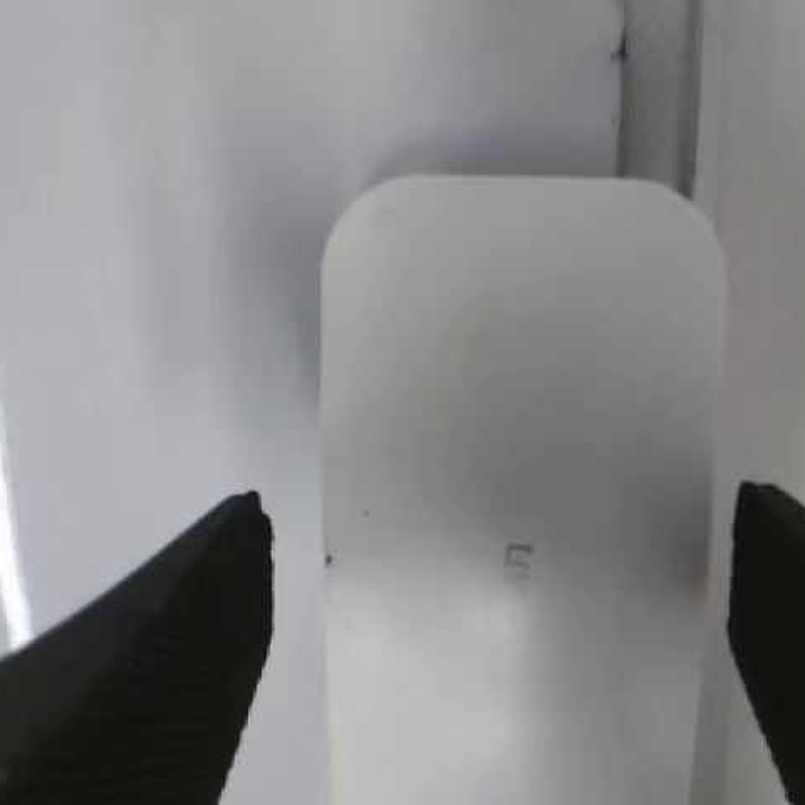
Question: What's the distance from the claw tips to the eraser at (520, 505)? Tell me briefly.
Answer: 0.4 in away.

